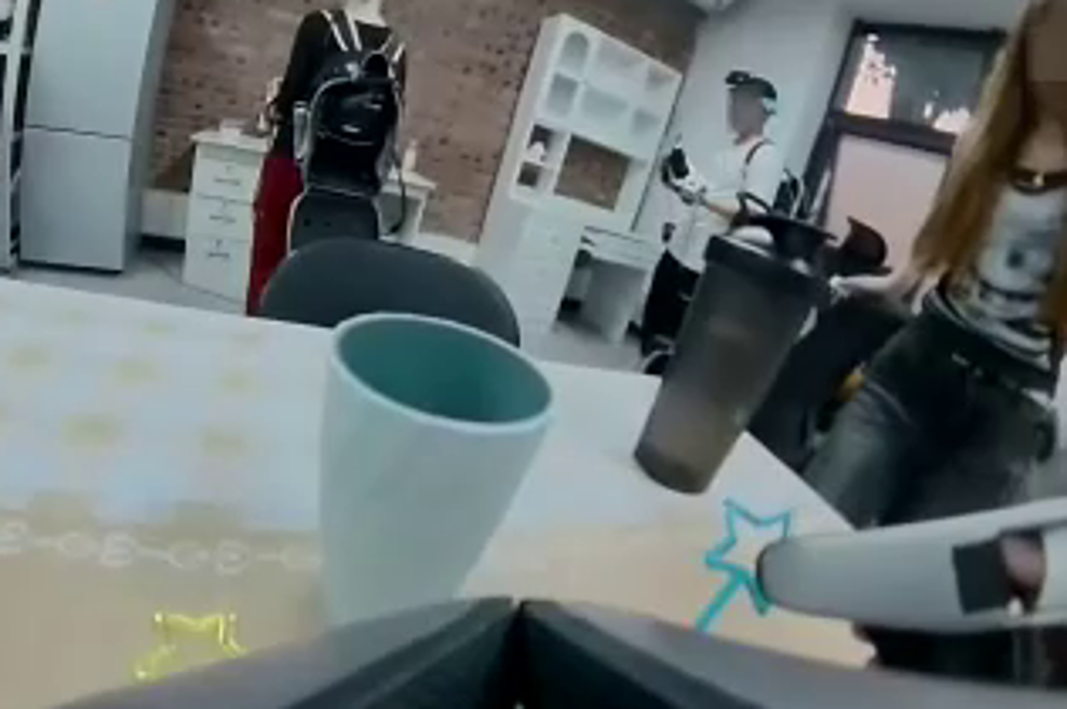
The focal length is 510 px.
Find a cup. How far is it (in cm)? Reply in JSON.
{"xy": [430, 487], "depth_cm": 14.5}
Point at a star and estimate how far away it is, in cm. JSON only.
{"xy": [737, 572], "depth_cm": 30.3}
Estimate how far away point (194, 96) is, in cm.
233.5
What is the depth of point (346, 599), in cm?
17.9
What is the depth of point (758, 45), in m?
2.84
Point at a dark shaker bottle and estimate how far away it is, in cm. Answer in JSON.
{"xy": [751, 302], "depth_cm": 32.1}
